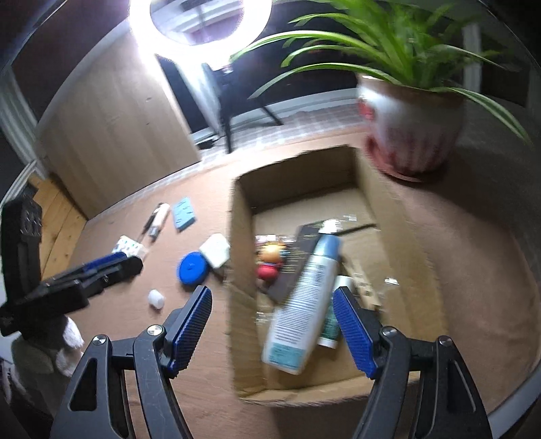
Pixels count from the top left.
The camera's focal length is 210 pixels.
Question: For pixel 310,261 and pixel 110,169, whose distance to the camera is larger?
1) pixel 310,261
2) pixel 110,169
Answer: 2) pixel 110,169

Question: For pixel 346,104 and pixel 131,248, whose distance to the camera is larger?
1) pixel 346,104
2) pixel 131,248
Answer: 1) pixel 346,104

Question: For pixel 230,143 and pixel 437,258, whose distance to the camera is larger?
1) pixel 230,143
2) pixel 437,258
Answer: 1) pixel 230,143

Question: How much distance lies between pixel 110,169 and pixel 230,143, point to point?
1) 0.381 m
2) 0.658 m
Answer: 1) 0.381 m

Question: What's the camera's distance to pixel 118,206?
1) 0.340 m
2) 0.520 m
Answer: 2) 0.520 m

